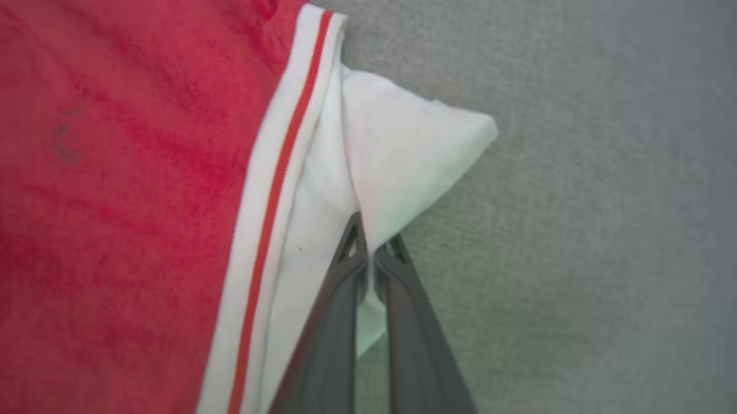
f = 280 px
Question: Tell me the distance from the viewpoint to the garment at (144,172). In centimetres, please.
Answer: About 9.9 centimetres.

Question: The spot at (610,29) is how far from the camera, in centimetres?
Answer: About 15.2 centimetres.

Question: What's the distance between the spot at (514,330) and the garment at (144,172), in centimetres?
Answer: About 16.7 centimetres.

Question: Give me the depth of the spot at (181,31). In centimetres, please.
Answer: About 10.1 centimetres.

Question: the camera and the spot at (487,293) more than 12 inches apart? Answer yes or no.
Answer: No.

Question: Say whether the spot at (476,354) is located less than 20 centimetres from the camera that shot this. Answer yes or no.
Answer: Yes.

